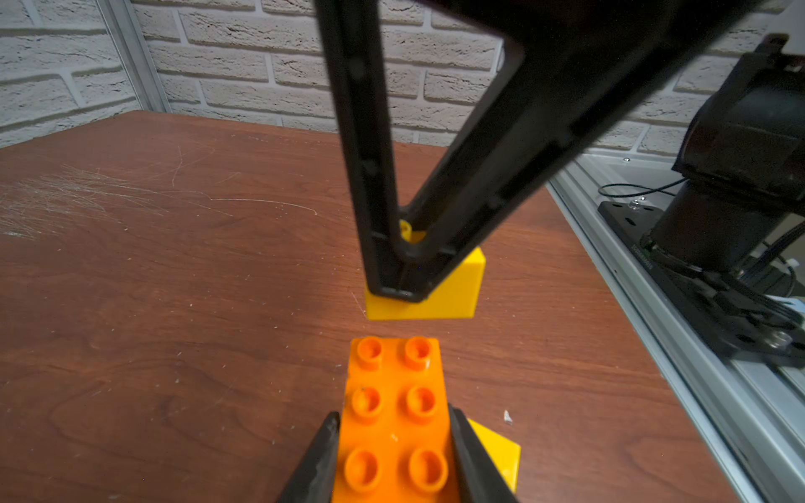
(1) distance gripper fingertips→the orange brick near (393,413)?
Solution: 0.3 in
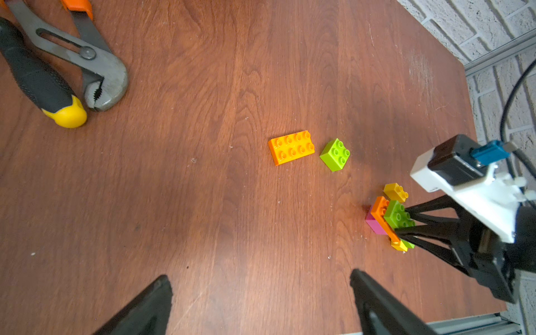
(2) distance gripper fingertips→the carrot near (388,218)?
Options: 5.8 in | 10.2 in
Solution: 10.2 in
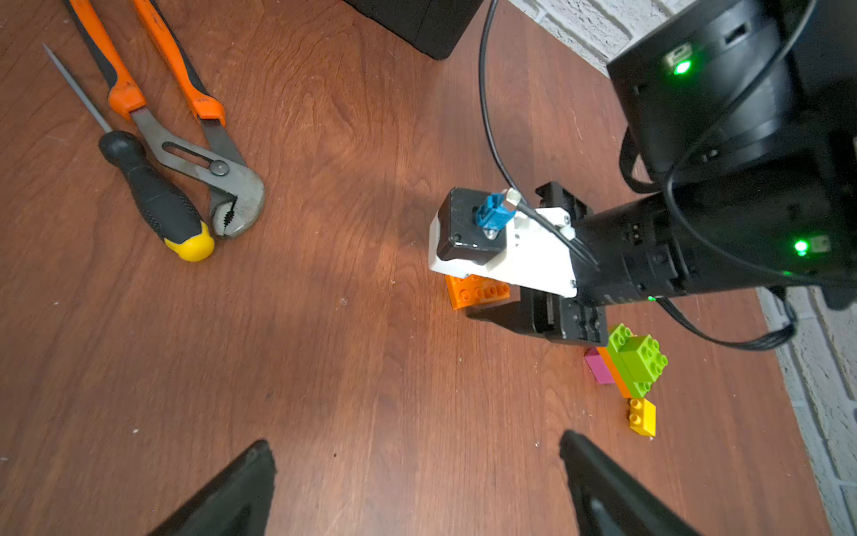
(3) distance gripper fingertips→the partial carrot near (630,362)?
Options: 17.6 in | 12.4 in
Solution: 12.4 in
